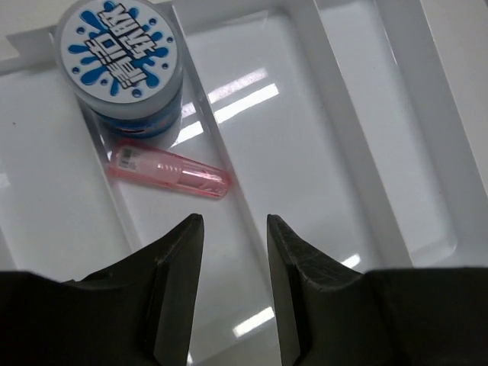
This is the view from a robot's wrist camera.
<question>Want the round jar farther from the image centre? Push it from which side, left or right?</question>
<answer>right</answer>
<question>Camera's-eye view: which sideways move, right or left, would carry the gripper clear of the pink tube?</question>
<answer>right</answer>
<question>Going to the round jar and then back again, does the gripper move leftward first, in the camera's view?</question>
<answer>yes</answer>
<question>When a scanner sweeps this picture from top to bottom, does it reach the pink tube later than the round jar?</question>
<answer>yes</answer>
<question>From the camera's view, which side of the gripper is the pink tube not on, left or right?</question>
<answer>right</answer>
